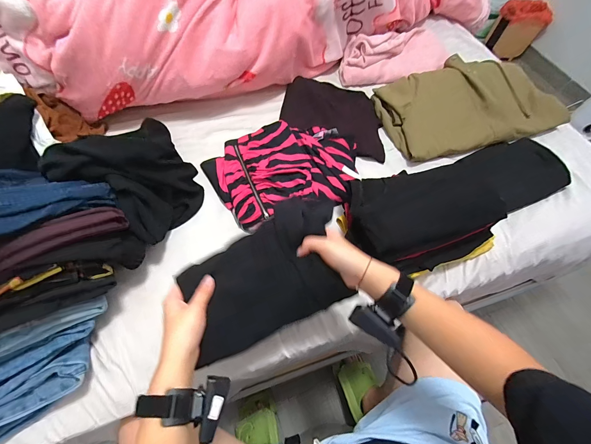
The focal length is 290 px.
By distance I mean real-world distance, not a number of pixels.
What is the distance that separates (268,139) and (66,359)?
0.58m

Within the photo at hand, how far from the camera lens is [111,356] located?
0.49 m

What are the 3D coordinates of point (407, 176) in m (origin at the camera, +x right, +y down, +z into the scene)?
(0.253, -0.103, 0.644)

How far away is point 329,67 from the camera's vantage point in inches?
36.37

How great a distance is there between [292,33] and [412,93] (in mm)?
369

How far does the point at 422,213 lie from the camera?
0.56 meters

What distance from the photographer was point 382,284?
1.283 ft

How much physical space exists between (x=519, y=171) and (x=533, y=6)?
67.03 inches

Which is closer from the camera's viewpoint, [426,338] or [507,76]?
[426,338]

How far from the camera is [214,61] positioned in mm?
675

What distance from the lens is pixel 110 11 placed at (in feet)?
1.89

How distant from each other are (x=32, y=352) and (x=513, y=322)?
1475 mm

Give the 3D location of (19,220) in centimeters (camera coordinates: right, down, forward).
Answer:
(-36.8, -0.2, 38.1)

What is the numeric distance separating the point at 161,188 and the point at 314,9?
608 mm

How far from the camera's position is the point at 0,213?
0.38 meters

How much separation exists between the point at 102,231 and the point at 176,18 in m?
0.49

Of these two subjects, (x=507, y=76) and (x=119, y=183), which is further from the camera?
(x=507, y=76)

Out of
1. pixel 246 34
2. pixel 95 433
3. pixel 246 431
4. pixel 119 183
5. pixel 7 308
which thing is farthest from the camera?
pixel 246 431

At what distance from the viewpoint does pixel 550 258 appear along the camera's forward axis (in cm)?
66.5

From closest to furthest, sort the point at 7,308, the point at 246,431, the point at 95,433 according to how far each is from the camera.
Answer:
the point at 7,308 → the point at 95,433 → the point at 246,431

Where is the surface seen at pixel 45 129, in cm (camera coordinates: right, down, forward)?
(-50.5, -18.7, 57.8)

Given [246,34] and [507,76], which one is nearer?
[246,34]

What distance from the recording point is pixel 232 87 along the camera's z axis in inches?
30.33
